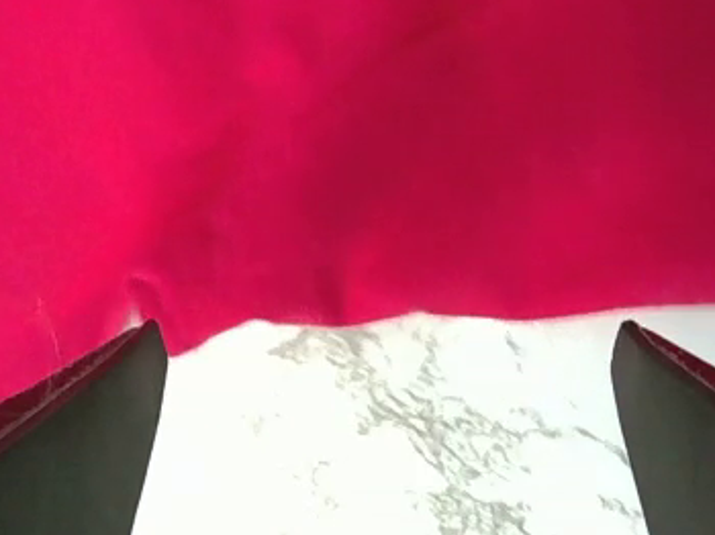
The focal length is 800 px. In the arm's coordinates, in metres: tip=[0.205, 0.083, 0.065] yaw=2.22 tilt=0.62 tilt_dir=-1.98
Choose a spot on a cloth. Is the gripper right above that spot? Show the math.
Cloth: at (199, 37)
Where the gripper would land: (461, 250)
Gap right in the image ≈ -0.068 m
Gap up in the image ≈ 0.050 m
Image right, in the arm's axes = (cos(yaw), sin(yaw)) = (cos(2.22), sin(2.22)) = (-0.605, 0.797)
Image up, in the arm's axes = (-sin(yaw), cos(yaw)) = (-0.797, -0.605)
Move = gap right · image right + gap up · image up = -0.068 · (-0.605, 0.797) + 0.050 · (-0.797, -0.605) = (0.001, -0.084) m
Goal = tip + move = (0.205, 0.083) + (0.001, -0.084) = (0.206, -0.001) m
Length of the move = √(0.001² + (-0.084)²) = 0.084 m
Lined up (within 0.02 m)? 0.084 ≥ 0.02, so no
